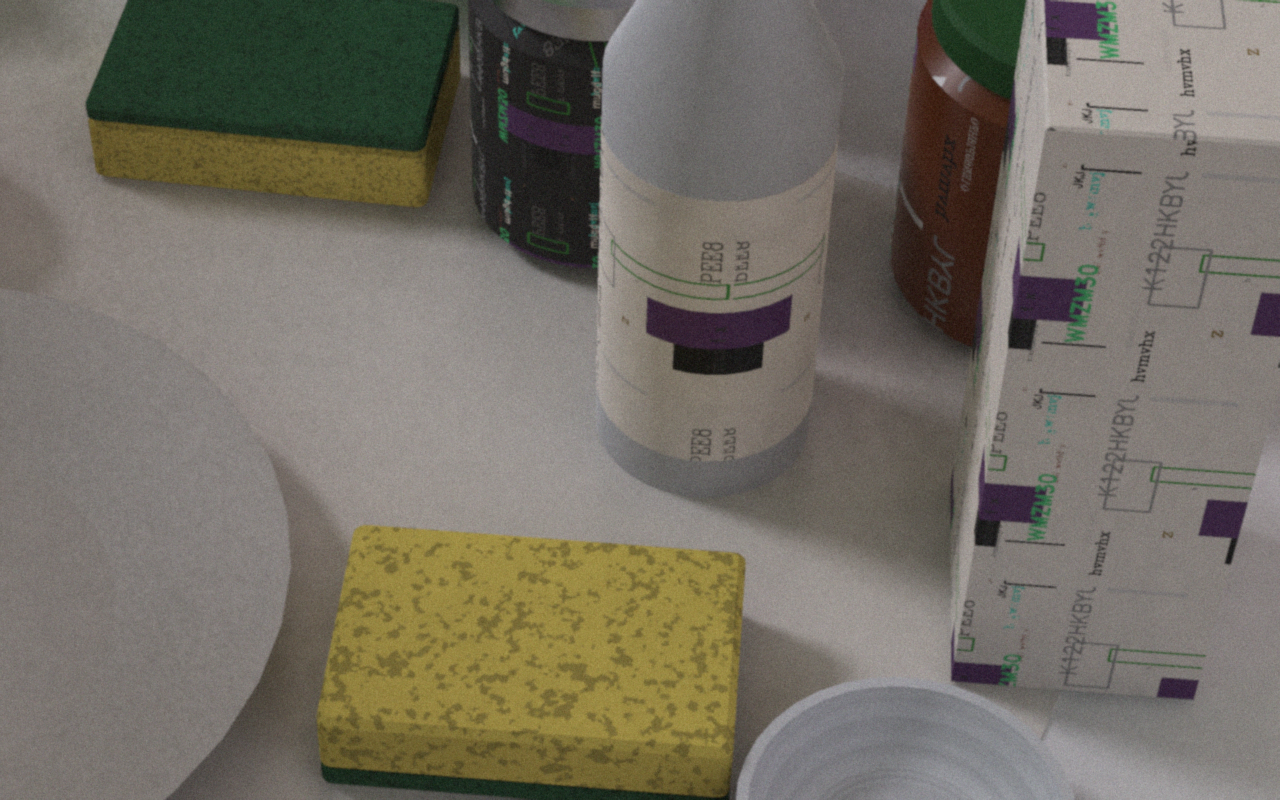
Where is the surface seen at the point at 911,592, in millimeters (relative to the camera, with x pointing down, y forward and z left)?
(52, 743, -74)

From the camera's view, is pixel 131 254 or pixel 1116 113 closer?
pixel 1116 113

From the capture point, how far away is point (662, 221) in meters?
0.695

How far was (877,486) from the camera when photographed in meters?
0.769

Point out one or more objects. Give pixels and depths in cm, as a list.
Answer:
- sponge (532, 667): 68.8 cm

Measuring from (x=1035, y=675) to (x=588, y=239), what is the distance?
7.64 inches

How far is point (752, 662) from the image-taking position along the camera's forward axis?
0.724m

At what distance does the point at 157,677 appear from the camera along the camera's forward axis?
702 millimetres

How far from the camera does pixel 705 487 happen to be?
762 millimetres

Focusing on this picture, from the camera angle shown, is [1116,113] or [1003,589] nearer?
[1116,113]

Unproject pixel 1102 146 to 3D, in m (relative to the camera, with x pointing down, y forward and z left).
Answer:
(-0.054, 0.587, -0.099)

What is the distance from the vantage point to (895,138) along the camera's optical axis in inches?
34.48

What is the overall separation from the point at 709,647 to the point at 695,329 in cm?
8.5

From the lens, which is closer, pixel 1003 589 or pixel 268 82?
pixel 1003 589

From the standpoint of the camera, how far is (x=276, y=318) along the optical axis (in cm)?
81.0

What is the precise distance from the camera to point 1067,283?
0.616 m

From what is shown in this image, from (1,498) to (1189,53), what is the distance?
0.348m

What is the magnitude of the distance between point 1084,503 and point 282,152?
291 mm
